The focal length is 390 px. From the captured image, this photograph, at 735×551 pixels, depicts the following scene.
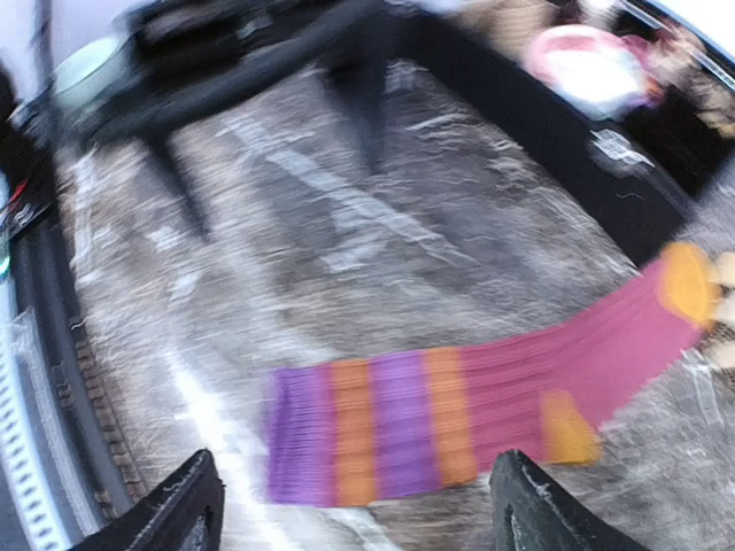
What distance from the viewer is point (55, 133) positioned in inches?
14.15

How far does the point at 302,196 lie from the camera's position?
27.9 cm

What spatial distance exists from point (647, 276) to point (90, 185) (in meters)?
0.467

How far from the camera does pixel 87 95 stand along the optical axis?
1.105ft

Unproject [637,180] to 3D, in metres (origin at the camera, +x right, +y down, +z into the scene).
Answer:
(0.172, -0.058, 0.193)

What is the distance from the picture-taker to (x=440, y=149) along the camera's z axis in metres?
0.292

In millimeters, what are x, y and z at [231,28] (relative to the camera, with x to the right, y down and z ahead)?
(-50, -99, 130)

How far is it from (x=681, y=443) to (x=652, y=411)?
34 mm

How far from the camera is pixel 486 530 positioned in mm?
79

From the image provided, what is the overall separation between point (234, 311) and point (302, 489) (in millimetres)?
116

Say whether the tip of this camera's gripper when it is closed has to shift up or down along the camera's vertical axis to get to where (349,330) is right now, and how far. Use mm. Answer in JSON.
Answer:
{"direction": "up", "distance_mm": 20}

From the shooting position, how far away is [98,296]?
0.830 ft

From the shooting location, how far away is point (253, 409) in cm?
21.3

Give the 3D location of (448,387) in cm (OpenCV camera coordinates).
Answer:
(5.0, 6.1, 20.5)

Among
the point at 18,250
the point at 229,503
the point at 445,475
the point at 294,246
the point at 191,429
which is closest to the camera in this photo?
the point at 229,503

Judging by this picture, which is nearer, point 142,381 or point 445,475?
point 445,475

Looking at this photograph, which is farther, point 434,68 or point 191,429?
point 434,68

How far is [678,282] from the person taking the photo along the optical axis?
8.09 inches

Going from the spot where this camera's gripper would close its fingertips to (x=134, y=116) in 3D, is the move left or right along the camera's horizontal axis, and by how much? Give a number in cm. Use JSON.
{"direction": "left", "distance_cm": 8.5}

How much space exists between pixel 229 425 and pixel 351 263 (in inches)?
4.93

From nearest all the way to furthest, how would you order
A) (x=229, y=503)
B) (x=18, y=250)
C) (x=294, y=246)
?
(x=229, y=503)
(x=294, y=246)
(x=18, y=250)

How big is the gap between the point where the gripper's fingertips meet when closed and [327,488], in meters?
0.112

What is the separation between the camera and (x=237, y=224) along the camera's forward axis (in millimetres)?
272

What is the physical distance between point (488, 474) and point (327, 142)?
27.4 centimetres

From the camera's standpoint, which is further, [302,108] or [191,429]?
[302,108]

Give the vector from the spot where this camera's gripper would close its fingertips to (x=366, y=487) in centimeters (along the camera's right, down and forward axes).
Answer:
(0.5, 5.9, 9.4)

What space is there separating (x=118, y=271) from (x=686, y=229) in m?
0.386
